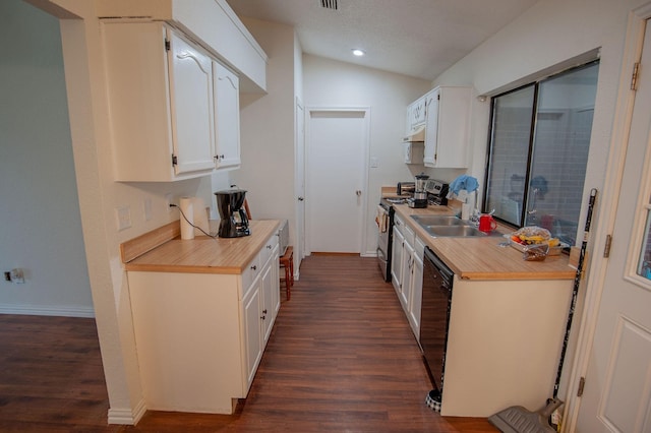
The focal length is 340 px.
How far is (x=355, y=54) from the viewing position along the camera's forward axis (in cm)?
396

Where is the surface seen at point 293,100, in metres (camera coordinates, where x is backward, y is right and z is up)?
(-3.57, -0.34, 1.23)

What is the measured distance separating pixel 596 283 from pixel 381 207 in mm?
2668

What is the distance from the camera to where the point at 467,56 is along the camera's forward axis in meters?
3.25

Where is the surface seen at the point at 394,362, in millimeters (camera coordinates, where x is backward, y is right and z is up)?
(-2455, 497, -1057)

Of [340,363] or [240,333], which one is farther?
[340,363]

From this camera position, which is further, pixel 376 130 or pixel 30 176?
pixel 376 130

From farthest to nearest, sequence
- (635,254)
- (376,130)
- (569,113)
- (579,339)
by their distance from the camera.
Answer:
(376,130) > (569,113) > (579,339) > (635,254)

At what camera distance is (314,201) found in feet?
16.0

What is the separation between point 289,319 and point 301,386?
904mm

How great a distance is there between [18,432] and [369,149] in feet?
13.7

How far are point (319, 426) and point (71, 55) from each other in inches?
87.7

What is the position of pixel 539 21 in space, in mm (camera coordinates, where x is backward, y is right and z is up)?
(-2090, 1320, 1201)

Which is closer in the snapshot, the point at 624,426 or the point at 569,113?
the point at 624,426

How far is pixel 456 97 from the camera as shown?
3127 mm

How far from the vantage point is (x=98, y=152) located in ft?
5.29

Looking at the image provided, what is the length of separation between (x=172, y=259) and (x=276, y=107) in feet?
7.33

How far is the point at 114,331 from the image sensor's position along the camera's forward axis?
180 cm

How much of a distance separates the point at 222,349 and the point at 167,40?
1.62 metres

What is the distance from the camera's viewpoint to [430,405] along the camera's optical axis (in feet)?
6.59

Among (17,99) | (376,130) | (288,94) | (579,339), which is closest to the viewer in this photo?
(579,339)

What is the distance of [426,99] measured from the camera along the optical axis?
3.54 metres

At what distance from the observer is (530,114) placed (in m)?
2.50
